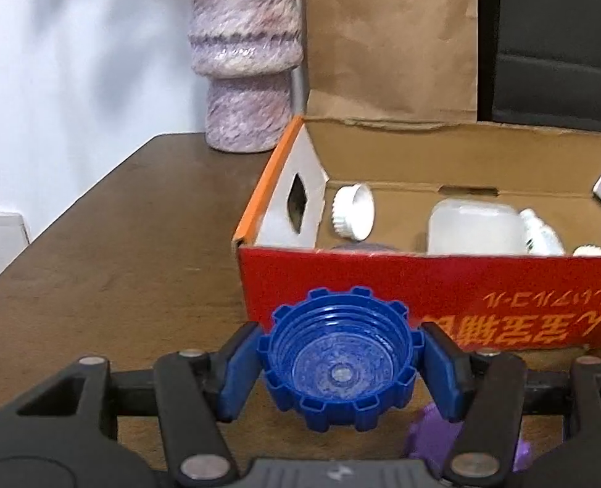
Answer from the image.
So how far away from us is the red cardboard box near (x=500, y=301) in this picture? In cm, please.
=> 21.1 centimeters.
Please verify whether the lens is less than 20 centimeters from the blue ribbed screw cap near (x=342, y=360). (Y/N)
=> Y.
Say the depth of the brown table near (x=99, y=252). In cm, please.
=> 35.3 centimeters.
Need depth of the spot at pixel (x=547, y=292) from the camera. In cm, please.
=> 20.5 centimeters.
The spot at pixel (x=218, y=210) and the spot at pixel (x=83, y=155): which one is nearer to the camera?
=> The spot at pixel (x=218, y=210).
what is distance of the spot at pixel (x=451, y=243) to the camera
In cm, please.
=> 27.3 centimeters.
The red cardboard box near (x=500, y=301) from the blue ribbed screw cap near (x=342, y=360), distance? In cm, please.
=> 10.7 centimeters.
